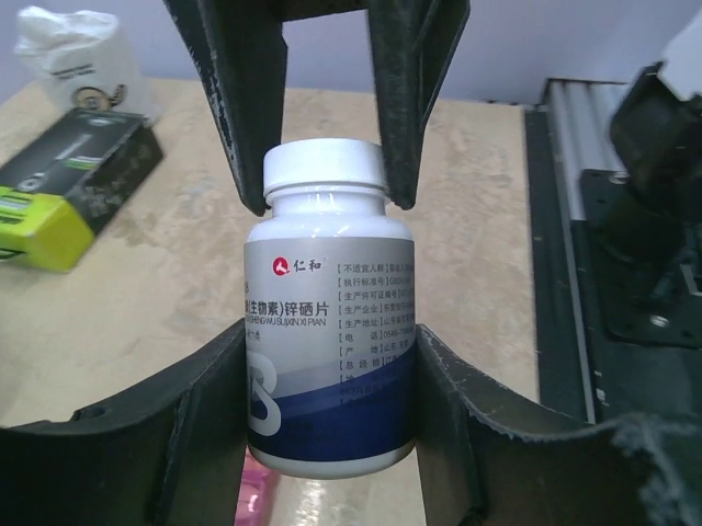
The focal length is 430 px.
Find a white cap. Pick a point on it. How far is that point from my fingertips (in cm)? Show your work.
Where the fingertips would meet: pixel (334, 337), depth ~ 14.8 cm
White cap: pixel (313, 161), depth ~ 11.0 cm
Ahead = object depth - fingertip depth = 11.0 - 14.8 = -3.8 cm
Right of the fingertips ~ -0.3 cm
Down from the fingertips ~ -5.1 cm
Total distance = sqrt(ahead**2 + right**2 + down**2) = sqrt((-3.8)**2 + (-0.3)**2 + (-5.1)**2) = 6.4 cm
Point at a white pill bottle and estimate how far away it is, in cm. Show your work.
Pixel: (330, 263)
Opposite edges: (328, 139), (331, 478)
Apparent size = sqrt((331 - 328)**2 + (478 - 139)**2) = 339 px
True size ~ 8.6 cm
Depth = focal length * true size / apparent size = 430 * 8.6 / 339 = 10.9 cm
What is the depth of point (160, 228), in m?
0.42
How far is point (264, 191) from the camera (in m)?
0.12
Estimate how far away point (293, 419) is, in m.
0.11
